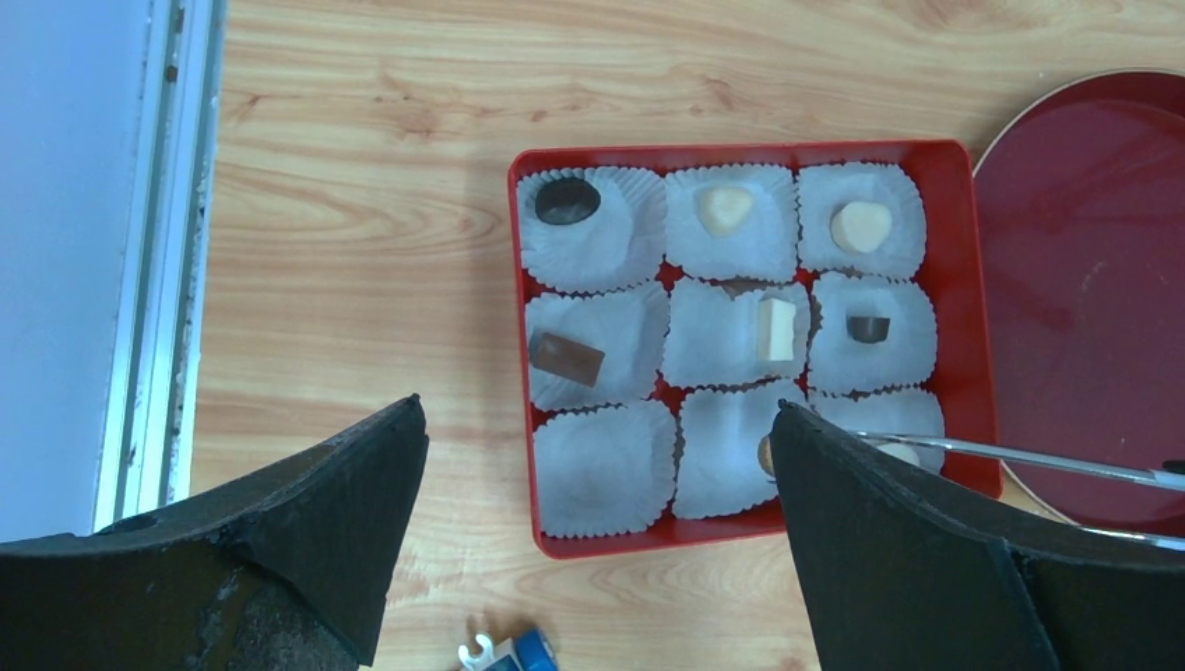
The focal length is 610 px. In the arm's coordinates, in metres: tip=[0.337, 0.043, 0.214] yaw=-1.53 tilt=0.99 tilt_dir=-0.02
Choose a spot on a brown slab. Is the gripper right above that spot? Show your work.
Brown slab: at (566, 358)
Spot straight below the gripper: (561, 403)
Offset right in the picture ≈ 0.002 m
Offset up in the picture ≈ 0.025 m
Picture right, in the arm's axes = (cos(yaw), sin(yaw)) = (cos(-1.53), sin(-1.53)) = (0.041, -0.999)
Picture up, in the arm's axes = (-sin(yaw), cos(yaw)) = (0.999, 0.041)
Move = offset right × picture right + offset up × picture up = 0.002 × (0.041, -0.999) + 0.025 × (0.999, 0.041) = (0.025, -0.001) m
Goal = tip + move = (0.337, 0.043) + (0.025, -0.001) = (0.362, 0.042) m
Distance to move = √(0.025² + (-0.001)²) = 0.025 m
Lined up (within 0.02 m)? 0.025 ≥ 0.02, so no
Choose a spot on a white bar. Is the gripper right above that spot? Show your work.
White bar: at (774, 329)
Spot straight below the gripper: (561, 403)
Offset right in the picture ≈ 0.120 m
Offset up in the picture ≈ 0.043 m
Picture right, in the arm's axes = (cos(yaw), sin(yaw)) = (cos(-1.53), sin(-1.53)) = (0.041, -0.999)
Picture up, in the arm's axes = (-sin(yaw), cos(yaw)) = (0.999, 0.041)
Move = offset right × picture right + offset up × picture up = 0.120 × (0.041, -0.999) + 0.043 × (0.999, 0.041) = (0.048, -0.118) m
Goal = tip + move = (0.337, 0.043) + (0.048, -0.118) = (0.385, -0.075) m
Distance to move = √(0.048² + (-0.118)²) = 0.127 m
Lined up (within 0.02 m)? 0.127 ≥ 0.02, so no
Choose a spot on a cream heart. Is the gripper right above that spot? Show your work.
Cream heart: at (724, 210)
Spot straight below the gripper: (561, 403)
Offset right in the picture ≈ 0.091 m
Offset up in the picture ≈ 0.112 m
Picture right, in the arm's axes = (cos(yaw), sin(yaw)) = (cos(-1.53), sin(-1.53)) = (0.041, -0.999)
Picture up, in the arm's axes = (-sin(yaw), cos(yaw)) = (0.999, 0.041)
Move = offset right × picture right + offset up × picture up = 0.091 × (0.041, -0.999) + 0.112 × (0.999, 0.041) = (0.116, -0.086) m
Goal = tip + move = (0.337, 0.043) + (0.116, -0.086) = (0.453, -0.043) m
Distance to move = √(0.116² + (-0.086)²) = 0.144 m
Lined up (within 0.02 m)? 0.144 ≥ 0.02, so no
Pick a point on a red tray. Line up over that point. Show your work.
Red tray: at (963, 299)
Spot straight below the gripper: (561, 403)
Offset right in the picture ≈ 0.225 m
Offset up in the picture ≈ 0.061 m
Picture right, in the arm's axes = (cos(yaw), sin(yaw)) = (cos(-1.53), sin(-1.53)) = (0.041, -0.999)
Picture up, in the arm's axes = (-sin(yaw), cos(yaw)) = (0.999, 0.041)
Move = offset right × picture right + offset up × picture up = 0.225 × (0.041, -0.999) + 0.061 × (0.999, 0.041) = (0.070, -0.222) m
Goal = tip + move = (0.337, 0.043) + (0.070, -0.222) = (0.407, -0.179) m
Distance to move = √(0.070² + (-0.222)²) = 0.233 m
Lined up already (within 0.02 m)? 0.233 ≥ 0.02, so no
